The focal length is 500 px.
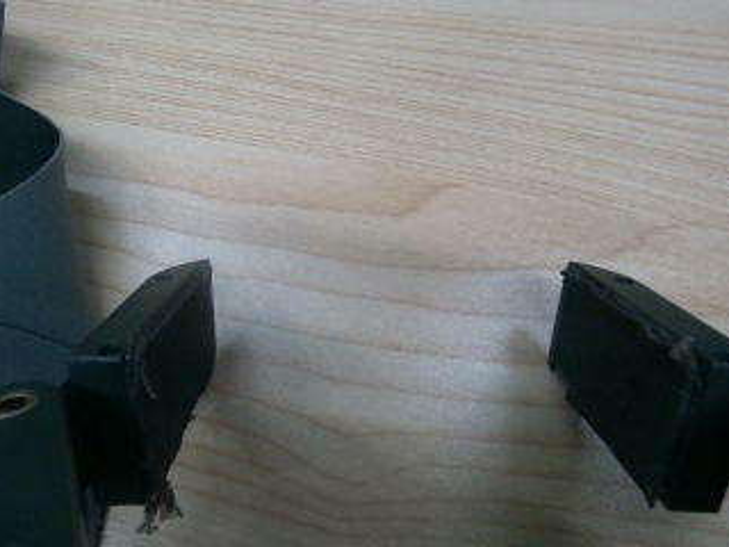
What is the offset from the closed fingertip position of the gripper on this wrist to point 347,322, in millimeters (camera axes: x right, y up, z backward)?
(-6, -5, -1)

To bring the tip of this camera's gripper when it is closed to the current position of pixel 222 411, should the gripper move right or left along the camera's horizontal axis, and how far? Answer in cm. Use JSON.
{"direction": "left", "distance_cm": 3.2}

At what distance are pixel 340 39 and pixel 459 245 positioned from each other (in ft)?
0.264

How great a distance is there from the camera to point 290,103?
14.3cm

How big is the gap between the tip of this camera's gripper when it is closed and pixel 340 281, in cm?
1.0

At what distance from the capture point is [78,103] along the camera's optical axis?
14.0 centimetres

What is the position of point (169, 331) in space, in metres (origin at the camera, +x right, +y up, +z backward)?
(-0.028, -0.008, -0.071)

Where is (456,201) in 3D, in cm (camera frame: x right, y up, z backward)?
(2.4, 1.9, -13.1)

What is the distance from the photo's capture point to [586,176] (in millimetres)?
137

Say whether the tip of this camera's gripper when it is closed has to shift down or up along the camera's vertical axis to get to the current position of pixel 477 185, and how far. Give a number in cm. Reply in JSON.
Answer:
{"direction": "up", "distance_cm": 3.0}

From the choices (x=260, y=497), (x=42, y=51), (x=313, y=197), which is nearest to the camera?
(x=260, y=497)

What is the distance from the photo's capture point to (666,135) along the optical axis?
0.474 feet

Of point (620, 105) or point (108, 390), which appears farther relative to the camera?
point (620, 105)

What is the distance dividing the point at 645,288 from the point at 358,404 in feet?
0.190

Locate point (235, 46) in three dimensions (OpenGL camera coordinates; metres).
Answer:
(-0.041, 0.071, -0.153)

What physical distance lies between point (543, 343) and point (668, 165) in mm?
67

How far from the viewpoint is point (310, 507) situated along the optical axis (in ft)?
0.315

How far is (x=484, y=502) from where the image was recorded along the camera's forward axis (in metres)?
0.098

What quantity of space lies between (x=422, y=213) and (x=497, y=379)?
0.148 ft

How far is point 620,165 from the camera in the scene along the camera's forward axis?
0.456 feet

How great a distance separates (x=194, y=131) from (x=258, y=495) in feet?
0.318

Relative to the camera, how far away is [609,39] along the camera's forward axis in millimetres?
162

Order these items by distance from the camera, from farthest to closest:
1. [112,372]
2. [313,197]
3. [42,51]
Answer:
[42,51] > [313,197] > [112,372]

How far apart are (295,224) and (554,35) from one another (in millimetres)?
108

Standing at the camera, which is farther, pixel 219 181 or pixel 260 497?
pixel 219 181

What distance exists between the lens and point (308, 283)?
0.117 m
